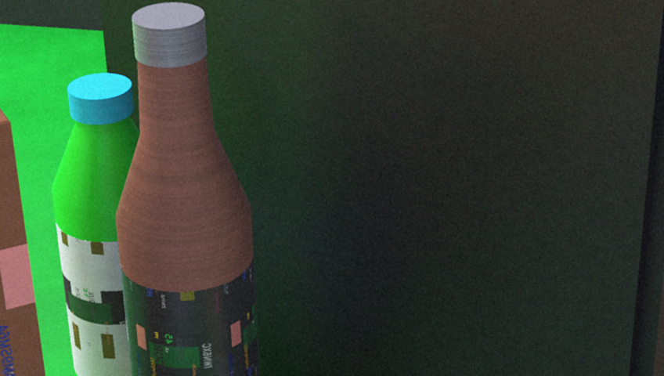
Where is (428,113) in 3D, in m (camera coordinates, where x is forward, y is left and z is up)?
(0.577, -0.038, 0.030)

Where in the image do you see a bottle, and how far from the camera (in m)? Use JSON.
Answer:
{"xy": [183, 215], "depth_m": 0.616}

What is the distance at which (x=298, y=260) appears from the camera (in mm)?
697

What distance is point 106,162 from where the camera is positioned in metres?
0.683

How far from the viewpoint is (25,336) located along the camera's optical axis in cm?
56.3

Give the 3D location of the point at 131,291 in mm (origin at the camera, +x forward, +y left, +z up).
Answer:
(641, 88, -45)

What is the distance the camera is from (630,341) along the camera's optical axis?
51.9 cm

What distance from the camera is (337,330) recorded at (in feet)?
2.254

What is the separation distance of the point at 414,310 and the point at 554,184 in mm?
123

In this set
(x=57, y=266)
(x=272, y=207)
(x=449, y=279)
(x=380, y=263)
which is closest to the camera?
(x=449, y=279)

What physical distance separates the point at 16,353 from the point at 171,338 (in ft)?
0.300

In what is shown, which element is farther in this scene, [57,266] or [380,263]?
[57,266]

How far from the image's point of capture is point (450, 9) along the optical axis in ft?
1.790

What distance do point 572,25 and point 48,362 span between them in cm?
40.2

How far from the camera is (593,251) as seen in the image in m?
0.521

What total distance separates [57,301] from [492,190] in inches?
14.22

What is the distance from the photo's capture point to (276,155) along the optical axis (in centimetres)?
68.4

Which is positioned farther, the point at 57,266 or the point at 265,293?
the point at 57,266
